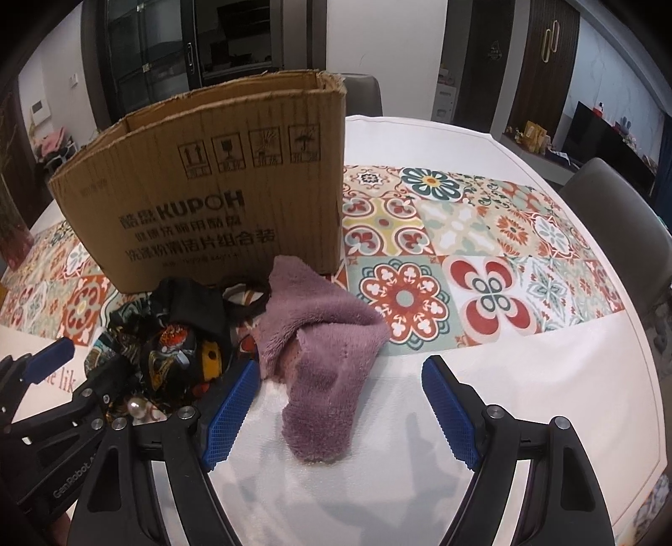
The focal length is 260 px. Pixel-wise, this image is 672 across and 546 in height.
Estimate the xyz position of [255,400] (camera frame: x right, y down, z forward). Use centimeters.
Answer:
(-5.8, 7.7, 16.2)

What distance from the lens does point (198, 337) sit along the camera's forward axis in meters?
0.14

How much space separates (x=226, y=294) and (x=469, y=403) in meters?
0.20

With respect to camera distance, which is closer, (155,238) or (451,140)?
(155,238)

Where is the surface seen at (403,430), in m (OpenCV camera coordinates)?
(0.042, 0.094, 0.152)

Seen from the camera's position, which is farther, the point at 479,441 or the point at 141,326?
the point at 141,326

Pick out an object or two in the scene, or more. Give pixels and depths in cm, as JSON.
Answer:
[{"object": "box", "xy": [210, 189], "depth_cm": 13.7}, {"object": "scarf", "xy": [168, 349], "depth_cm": 12.8}, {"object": "purple fluffy cloth", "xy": [324, 357], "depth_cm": 14.6}, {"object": "tiled floral runner", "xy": [462, 261], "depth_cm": 24.5}]

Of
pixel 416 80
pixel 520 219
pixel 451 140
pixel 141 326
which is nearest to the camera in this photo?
pixel 141 326

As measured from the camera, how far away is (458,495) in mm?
119

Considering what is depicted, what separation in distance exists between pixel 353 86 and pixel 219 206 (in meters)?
0.61

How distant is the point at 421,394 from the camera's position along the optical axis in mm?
167

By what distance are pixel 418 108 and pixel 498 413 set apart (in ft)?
5.11

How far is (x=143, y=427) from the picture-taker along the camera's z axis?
0.204 ft

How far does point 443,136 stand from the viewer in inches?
19.28

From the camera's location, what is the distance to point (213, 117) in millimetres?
101

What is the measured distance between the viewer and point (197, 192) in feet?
0.45

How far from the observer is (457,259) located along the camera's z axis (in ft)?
0.81

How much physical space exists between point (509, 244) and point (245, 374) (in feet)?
1.02
